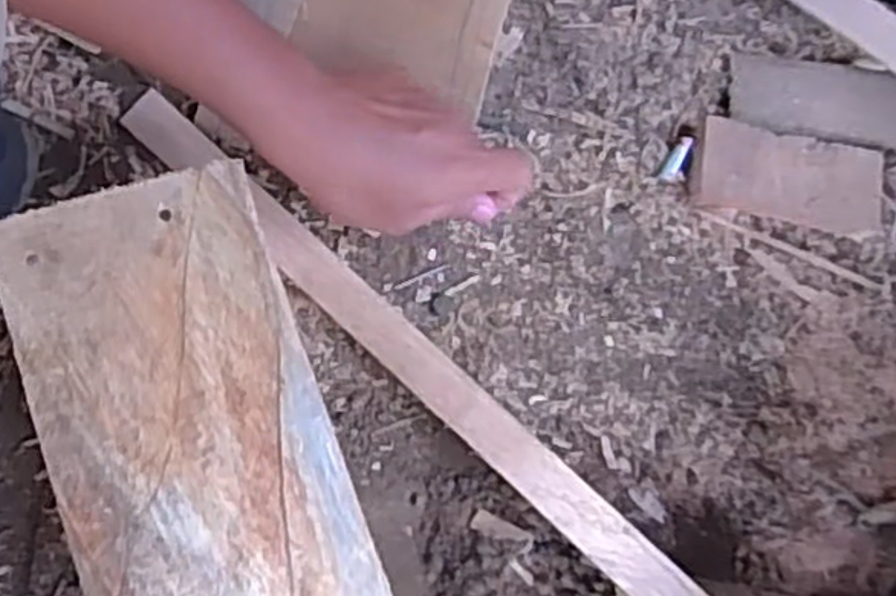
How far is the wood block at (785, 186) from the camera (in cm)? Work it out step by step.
Opposite edges: (693, 160), (883, 200)
True size ≈ 11.8 cm
Size in pixels = √((883 - 693)² + (200 - 160)²) = 194 px
Focal length ≈ 970 px
Distance = focal length · true size / size in pixels = 970 · 11.8 / 194 = 59.0 cm
